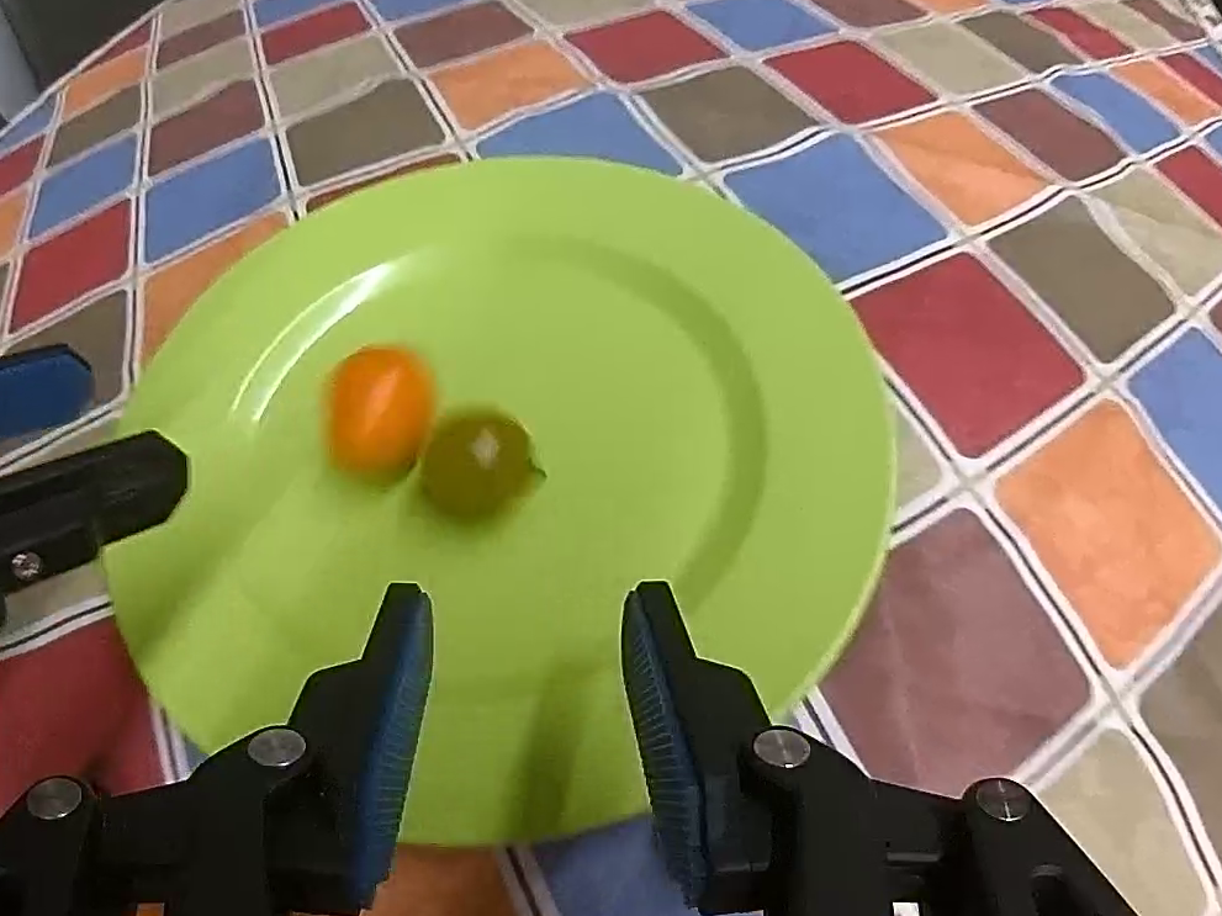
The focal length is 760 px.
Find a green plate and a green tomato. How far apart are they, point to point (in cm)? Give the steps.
Green plate: pixel (714, 340), depth ≈ 21.7 cm
Green tomato: pixel (476, 464), depth ≈ 18.2 cm
Gap in the image plane ≈ 7.4 cm
Depth gap = 21.7 − 18.2 = 3.5 cm
Distance = √(gap in the image plane² + depth gap²) = √(7.4² + 3.5²) = 8.2 cm
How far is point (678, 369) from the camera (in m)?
0.218
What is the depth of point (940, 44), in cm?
34.2
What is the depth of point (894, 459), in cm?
17.3
